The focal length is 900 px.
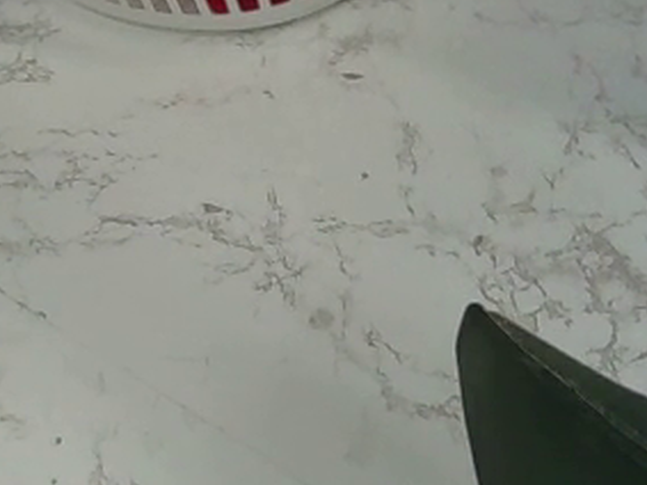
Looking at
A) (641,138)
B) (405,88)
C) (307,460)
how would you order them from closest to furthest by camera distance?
(307,460), (641,138), (405,88)

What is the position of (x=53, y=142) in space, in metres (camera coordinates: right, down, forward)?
(-0.187, -0.069, 0.603)

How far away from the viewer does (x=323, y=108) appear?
576 mm

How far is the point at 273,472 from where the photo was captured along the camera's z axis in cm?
45.8

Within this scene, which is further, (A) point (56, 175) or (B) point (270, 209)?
(A) point (56, 175)

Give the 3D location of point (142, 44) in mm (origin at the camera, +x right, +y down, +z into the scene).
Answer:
(-131, -144, 638)

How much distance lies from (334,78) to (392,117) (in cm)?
5.2

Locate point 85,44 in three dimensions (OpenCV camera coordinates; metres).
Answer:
(-0.177, -0.147, 0.649)

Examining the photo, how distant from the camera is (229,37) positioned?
624mm

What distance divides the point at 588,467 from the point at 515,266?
15.78 inches

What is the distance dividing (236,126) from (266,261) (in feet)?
0.349

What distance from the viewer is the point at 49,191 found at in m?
0.580

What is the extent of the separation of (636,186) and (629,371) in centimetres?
10.9

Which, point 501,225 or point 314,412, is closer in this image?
point 314,412

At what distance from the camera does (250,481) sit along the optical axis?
457 mm

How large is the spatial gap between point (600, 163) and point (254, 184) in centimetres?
20.0

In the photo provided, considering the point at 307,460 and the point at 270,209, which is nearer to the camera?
the point at 307,460

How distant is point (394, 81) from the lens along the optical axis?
0.577 meters

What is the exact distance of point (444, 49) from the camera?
0.583 metres

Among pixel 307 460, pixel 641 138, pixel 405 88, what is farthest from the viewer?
pixel 405 88

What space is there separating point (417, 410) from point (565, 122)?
0.643 feet

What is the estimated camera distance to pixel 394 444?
0.455 m

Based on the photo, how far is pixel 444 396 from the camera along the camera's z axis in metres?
0.464
